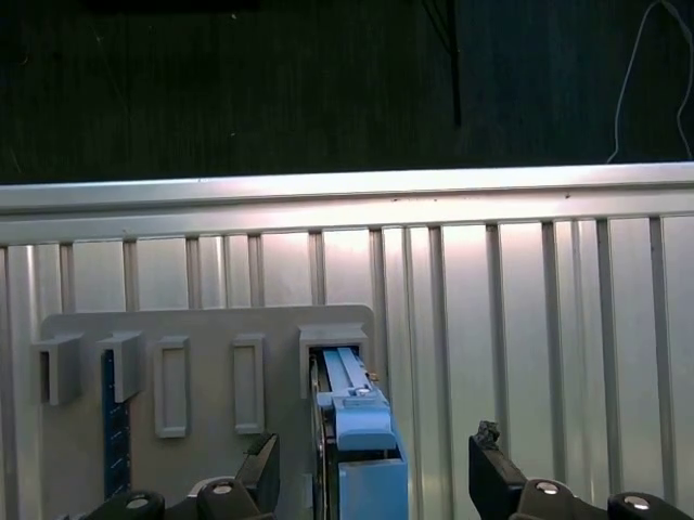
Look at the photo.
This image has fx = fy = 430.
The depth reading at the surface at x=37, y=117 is 105.0 centimeters.
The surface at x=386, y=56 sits 111.7 centimeters from the camera.
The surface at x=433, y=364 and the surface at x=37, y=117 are 120.4 centimeters apart.
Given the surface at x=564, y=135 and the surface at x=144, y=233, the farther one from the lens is the surface at x=564, y=135.
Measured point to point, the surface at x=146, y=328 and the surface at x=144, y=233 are 6.0 centimeters apart.
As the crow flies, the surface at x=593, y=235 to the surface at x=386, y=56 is 97.7 centimeters.
